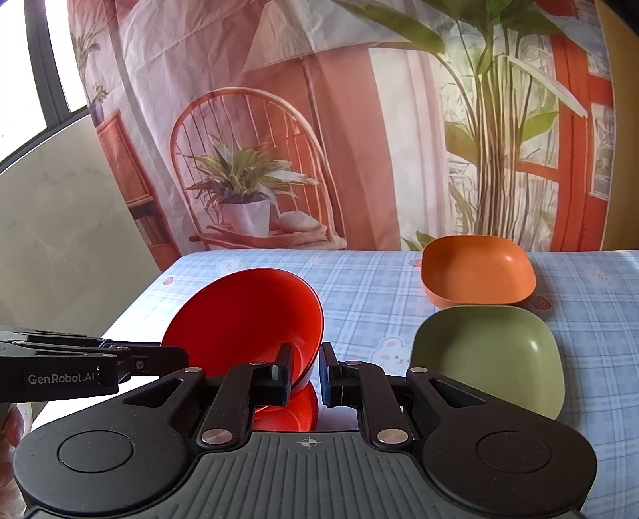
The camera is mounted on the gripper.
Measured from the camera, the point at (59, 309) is 84 centimeters away.
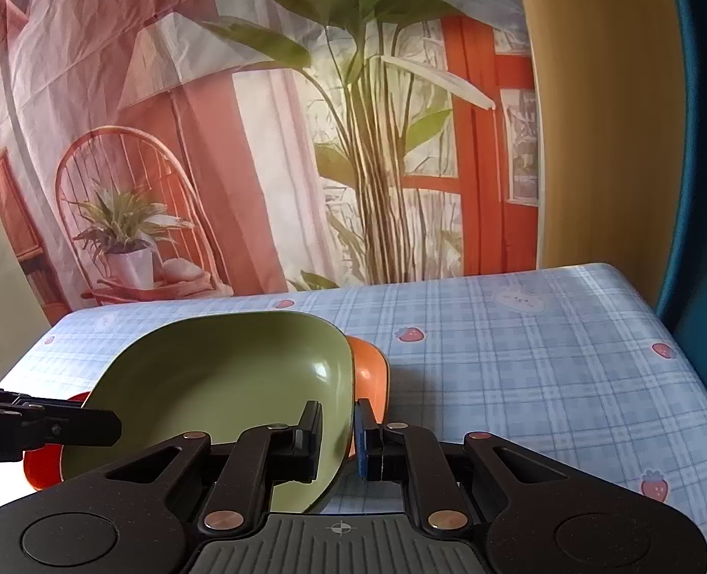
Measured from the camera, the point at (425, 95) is 43 centimeters away.
